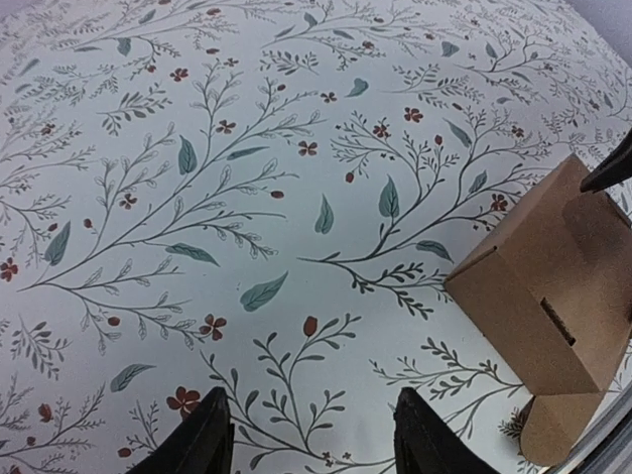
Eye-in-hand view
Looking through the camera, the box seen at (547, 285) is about 0.14 m away.
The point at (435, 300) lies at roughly 0.20 m from the camera.
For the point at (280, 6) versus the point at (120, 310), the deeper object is the point at (280, 6).
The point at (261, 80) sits 0.26 m from the camera.
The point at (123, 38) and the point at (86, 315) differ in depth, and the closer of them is the point at (86, 315).
